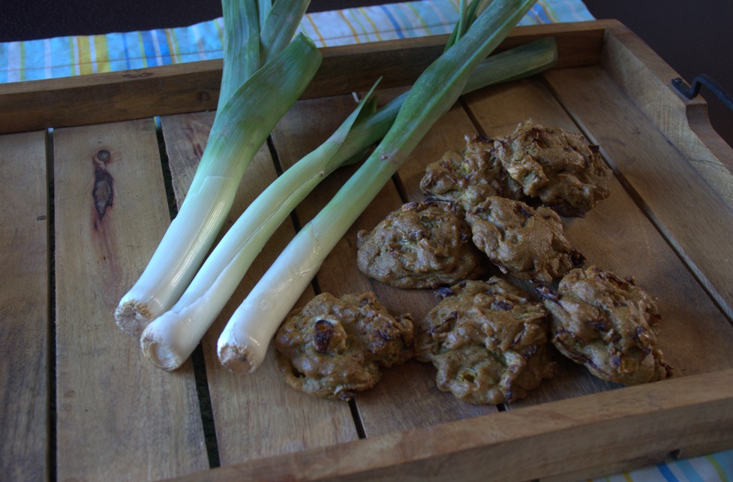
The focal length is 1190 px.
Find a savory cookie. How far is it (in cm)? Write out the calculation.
Pixel: (485, 341)
Opposite edges: (419, 323), (553, 364)
Apparent size = sqrt((553 - 419)**2 + (364 - 323)**2) = 140 px
True size ~ 7.6 cm
Depth = focal length * true size / apparent size = 1190 * 7.6 / 140 = 64.6 cm
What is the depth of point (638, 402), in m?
0.59
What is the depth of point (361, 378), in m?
0.63
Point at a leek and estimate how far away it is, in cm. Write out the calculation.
Pixel: (285, 197)
Opposite edges: (141, 338), (549, 38)
Apparent size = sqrt((549 - 141)**2 + (338 - 38)**2) = 506 px
True size ~ 29.8 cm
Depth = focal length * true size / apparent size = 1190 * 29.8 / 506 = 70.1 cm
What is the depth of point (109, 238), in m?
0.72
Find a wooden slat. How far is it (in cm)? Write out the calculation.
Pixel: (89, 290)
Opposite edges: (98, 125), (128, 477)
Apparent size = sqrt((128 - 98)**2 + (477 - 125)**2) = 353 px
True size ~ 19.8 cm
Depth = focal length * true size / apparent size = 1190 * 19.8 / 353 = 66.7 cm
